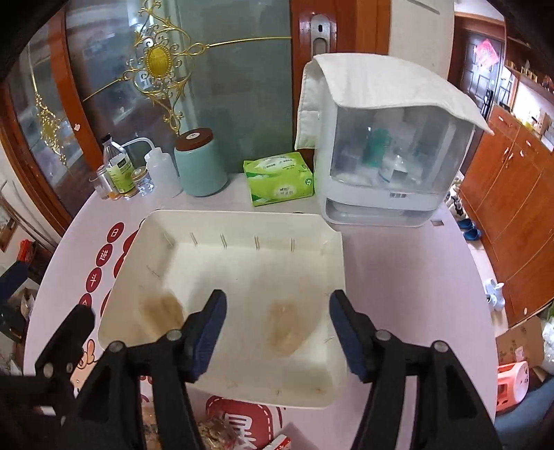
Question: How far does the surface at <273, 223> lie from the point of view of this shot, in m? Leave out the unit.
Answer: 0.310

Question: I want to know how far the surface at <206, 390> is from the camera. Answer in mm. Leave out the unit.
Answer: 165

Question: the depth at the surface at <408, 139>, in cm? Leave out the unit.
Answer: 24.5

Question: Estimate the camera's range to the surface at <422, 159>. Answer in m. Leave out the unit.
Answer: 0.260

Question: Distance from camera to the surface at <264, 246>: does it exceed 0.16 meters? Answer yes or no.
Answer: yes

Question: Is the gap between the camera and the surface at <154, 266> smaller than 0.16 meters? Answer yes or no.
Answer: no

